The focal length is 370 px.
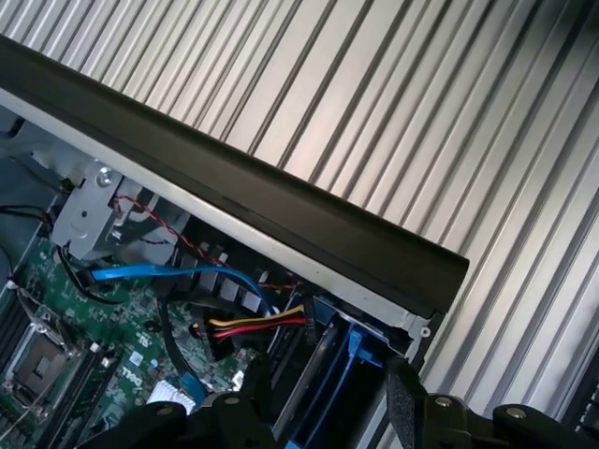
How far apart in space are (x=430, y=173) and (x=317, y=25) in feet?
0.70

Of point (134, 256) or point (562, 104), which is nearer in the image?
point (562, 104)

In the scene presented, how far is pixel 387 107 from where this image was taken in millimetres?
382

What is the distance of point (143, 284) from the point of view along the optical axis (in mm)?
390

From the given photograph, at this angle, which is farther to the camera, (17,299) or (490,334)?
(17,299)

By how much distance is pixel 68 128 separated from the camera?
0.832 feet

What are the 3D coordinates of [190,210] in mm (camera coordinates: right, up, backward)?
(-65, 11, -222)

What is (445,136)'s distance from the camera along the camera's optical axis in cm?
36.3

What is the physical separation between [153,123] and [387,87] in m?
0.25

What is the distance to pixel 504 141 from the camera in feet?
1.15

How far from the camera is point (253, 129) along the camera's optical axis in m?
0.41

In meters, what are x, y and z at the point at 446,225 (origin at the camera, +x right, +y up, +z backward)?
(0.141, 0.003, -0.349)

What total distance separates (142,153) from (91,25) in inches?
15.52

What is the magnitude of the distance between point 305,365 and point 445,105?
0.29 metres

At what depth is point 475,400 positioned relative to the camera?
32.3 cm

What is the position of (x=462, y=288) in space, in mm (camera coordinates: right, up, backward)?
(151, -55, -338)

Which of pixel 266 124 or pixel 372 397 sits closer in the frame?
pixel 372 397

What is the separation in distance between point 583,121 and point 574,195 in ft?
0.23

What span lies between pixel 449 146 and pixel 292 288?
218mm

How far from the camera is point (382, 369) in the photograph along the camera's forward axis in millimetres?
227

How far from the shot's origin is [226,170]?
22.0 centimetres

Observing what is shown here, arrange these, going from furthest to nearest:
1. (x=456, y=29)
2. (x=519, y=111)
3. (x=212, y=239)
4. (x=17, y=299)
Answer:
1. (x=17, y=299)
2. (x=456, y=29)
3. (x=519, y=111)
4. (x=212, y=239)

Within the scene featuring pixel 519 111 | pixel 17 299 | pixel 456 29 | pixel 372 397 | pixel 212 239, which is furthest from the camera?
pixel 17 299
